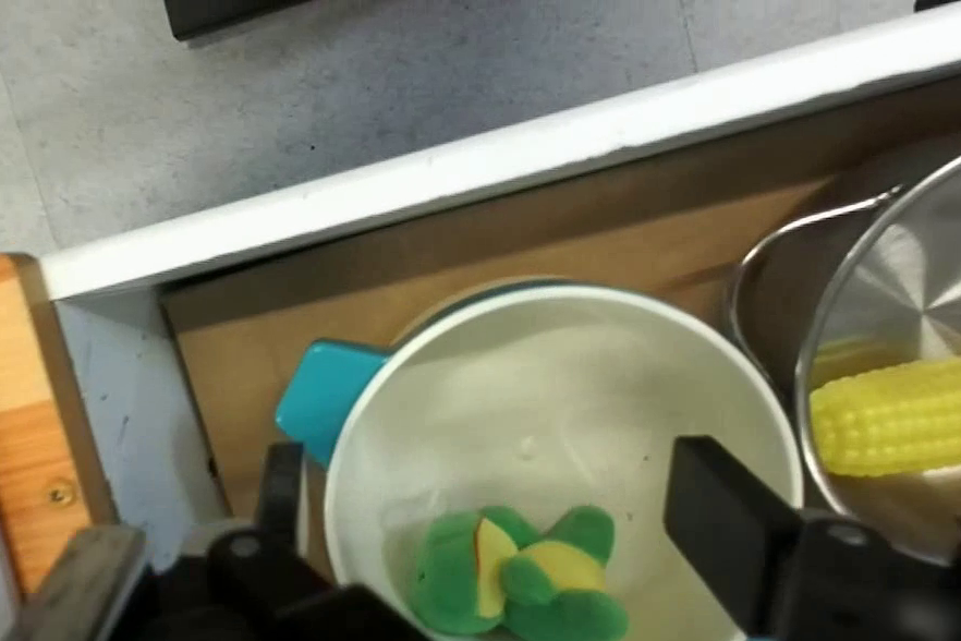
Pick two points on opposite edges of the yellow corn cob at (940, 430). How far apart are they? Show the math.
Real span: about 3.2 cm
Opposite edges: (932, 359), (945, 469)
Span in the image = sqrt((945 - 932)^2 + (469 - 359)^2) = 111 px
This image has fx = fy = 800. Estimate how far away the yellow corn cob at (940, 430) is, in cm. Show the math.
Depth = focal length * real span / span in the image = 800 * 3.2 / 111 = 23.1 cm
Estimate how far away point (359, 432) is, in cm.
21.6
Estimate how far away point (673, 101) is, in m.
0.177
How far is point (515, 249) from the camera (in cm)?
25.7
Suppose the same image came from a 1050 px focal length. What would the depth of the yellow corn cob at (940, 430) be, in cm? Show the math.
Depth = focal length * real span / span in the image = 1050 * 3.2 / 111 = 30.3 cm
